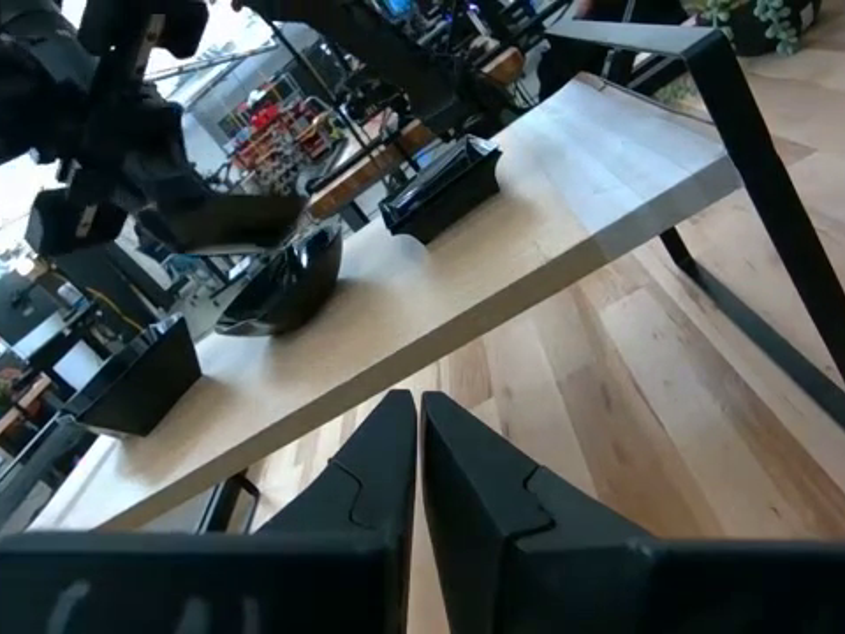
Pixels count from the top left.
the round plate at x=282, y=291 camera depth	0.309 m
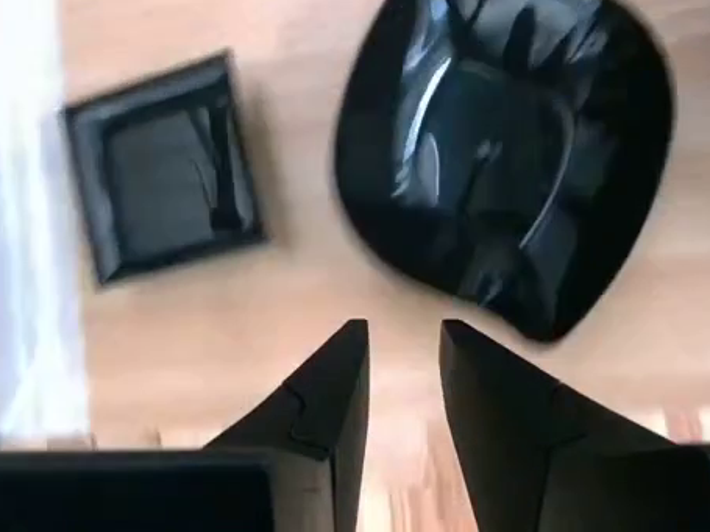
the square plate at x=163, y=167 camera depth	0.167 m
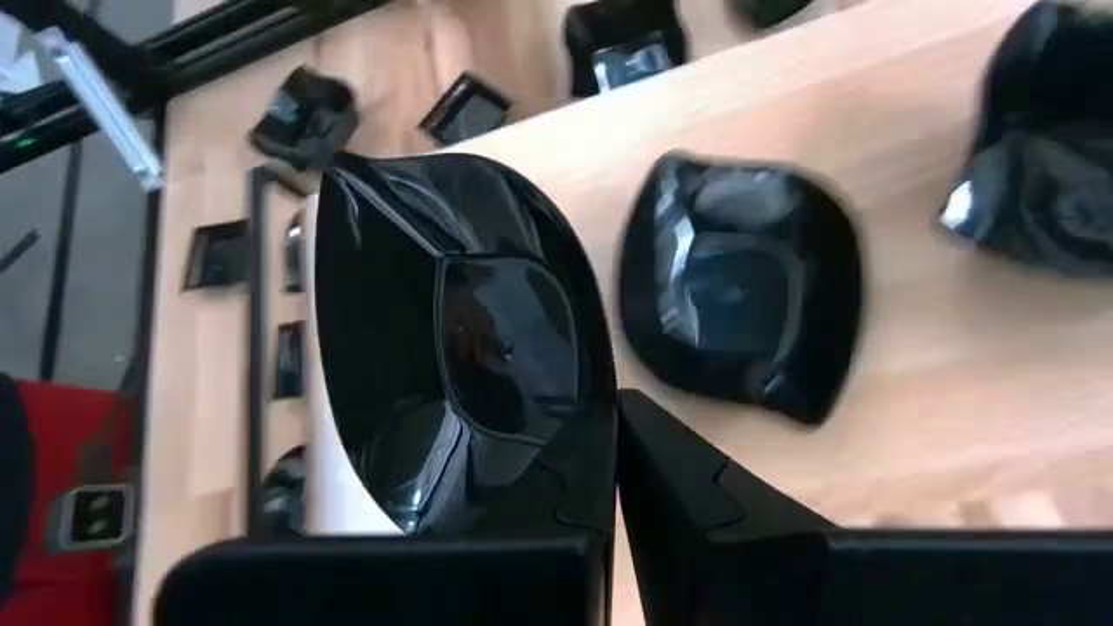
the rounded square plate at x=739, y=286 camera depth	0.187 m
